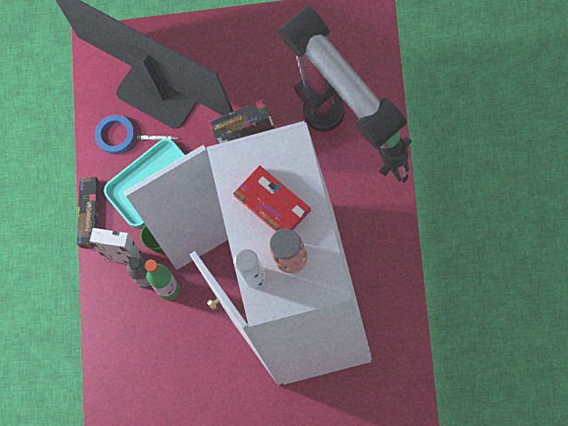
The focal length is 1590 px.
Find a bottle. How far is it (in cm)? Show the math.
Location: (161, 280)
Edges: (151, 286), (169, 272)
Size in pixels = √((169 - 151)² + (286 - 272)²) = 23 px
Real size ≈ 5.7 cm
Depth = focal length × real size / size in pixels = 1590 × 5.7 / 23 = 394.0 cm
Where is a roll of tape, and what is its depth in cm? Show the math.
Location: (108, 122)
Edges: (101, 148), (129, 120)
Size in pixels = √((129 - 101)² + (148 - 120)²) = 40 px
Real size ≈ 10.8 cm
Depth = focal length × real size / size in pixels = 1590 × 10.8 / 40 = 429.3 cm
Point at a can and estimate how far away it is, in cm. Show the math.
Location: (249, 268)
Edges: (240, 273), (260, 263)
Size in pixels = √((260 - 240)² + (273 - 263)²) = 22 px
Real size ≈ 5.0 cm
Depth = focal length × real size / size in pixels = 1590 × 5.0 / 22 = 361.4 cm
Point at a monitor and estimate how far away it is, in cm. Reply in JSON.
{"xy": [154, 70], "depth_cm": 424.3}
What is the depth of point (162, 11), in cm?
546.7
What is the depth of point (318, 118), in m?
4.299
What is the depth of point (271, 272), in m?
3.568
